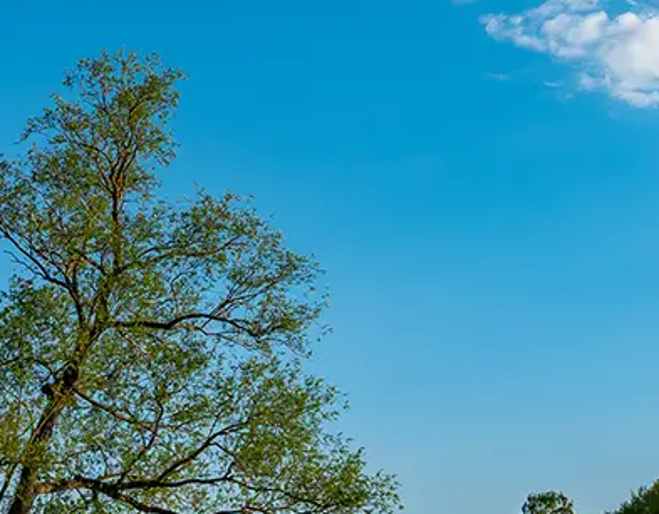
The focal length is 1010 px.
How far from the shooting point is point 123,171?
18961 millimetres

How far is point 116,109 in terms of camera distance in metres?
18.9

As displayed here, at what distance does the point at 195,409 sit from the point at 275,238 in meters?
3.51

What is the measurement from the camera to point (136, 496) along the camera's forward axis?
17.2m

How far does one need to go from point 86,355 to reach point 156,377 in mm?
1297

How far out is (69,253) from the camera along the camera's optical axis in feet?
58.9

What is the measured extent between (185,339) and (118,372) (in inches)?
58.0

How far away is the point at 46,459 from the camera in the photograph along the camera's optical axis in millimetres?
15900

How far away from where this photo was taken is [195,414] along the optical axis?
17024 mm

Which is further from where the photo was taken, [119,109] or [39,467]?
[119,109]

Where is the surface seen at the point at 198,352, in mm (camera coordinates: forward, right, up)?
(17773, -2331, -1702)

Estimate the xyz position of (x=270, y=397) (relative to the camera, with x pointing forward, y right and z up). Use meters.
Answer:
(17.20, -1.01, -2.42)

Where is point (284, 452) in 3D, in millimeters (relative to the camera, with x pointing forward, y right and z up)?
(16981, -775, -3332)

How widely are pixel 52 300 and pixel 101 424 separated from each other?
7.45 feet

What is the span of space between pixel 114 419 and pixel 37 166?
494 cm

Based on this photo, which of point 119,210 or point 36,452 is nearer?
point 36,452

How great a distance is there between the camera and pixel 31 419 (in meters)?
15.9

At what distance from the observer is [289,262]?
18382 mm

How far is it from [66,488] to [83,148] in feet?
20.7

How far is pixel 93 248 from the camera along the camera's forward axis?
17991mm
